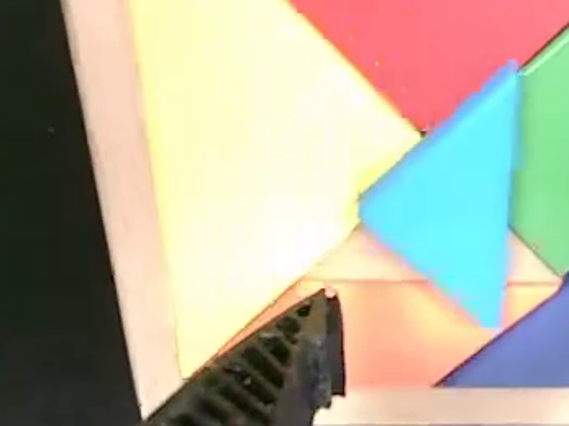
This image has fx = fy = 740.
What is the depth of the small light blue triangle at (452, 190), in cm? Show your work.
Real span ≈ 2.3 cm
Edges: (374, 184), (510, 195)
Span in pixels = √((510 − 374)² + (195 − 184)²) = 136 px
Depth = focal length × real span ÷ span in pixels = 740 × 2.3 ÷ 136 = 12.5 cm
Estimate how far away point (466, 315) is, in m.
0.145
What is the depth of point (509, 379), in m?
0.154
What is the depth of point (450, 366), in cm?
15.1
